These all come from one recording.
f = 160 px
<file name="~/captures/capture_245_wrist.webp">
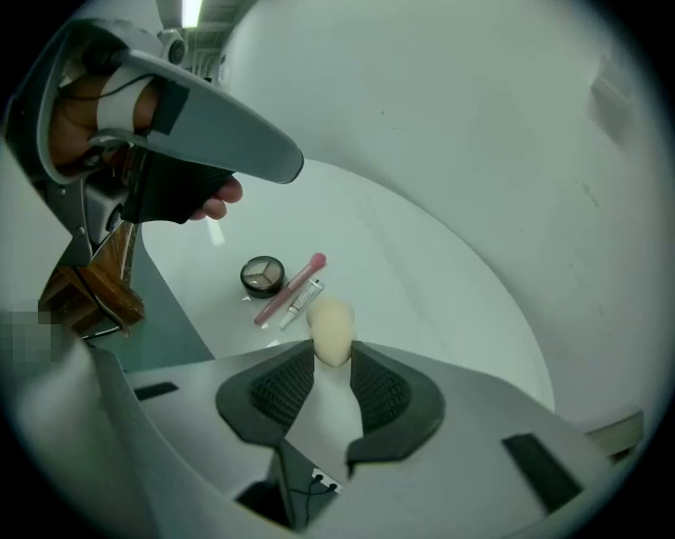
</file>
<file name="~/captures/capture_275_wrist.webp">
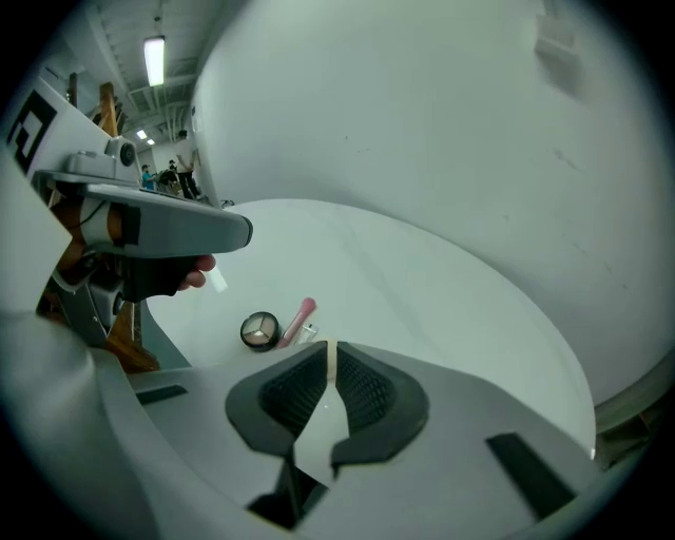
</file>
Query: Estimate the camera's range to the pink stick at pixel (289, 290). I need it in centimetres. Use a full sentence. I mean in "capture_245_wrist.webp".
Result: The estimated depth of the pink stick at pixel (289, 290) from the camera is 17.8 cm.
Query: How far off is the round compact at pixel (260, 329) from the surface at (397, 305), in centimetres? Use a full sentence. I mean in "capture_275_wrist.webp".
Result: Going straight from the surface at (397, 305) to the round compact at pixel (260, 329) covers 20.1 cm.
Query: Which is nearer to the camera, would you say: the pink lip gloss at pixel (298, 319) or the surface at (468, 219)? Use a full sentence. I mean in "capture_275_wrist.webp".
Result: Of the surface at (468, 219) and the pink lip gloss at pixel (298, 319), the one nearer the lens is the pink lip gloss at pixel (298, 319).
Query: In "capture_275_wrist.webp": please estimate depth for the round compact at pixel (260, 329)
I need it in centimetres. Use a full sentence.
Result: The round compact at pixel (260, 329) is at a depth of 18.0 cm.
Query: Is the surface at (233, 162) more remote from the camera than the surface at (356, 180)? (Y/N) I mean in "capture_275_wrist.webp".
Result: Y
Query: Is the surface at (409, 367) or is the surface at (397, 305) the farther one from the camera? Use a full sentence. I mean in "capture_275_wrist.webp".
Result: Measured from the camera, the farther of the surface at (409, 367) and the surface at (397, 305) is the surface at (397, 305).
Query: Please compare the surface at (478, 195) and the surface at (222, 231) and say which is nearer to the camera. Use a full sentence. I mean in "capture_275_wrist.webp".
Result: Of the surface at (478, 195) and the surface at (222, 231), nearest the camera position is the surface at (222, 231).
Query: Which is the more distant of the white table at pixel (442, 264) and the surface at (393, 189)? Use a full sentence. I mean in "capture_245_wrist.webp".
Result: Of the white table at pixel (442, 264) and the surface at (393, 189), the one farther from the camera is the surface at (393, 189).
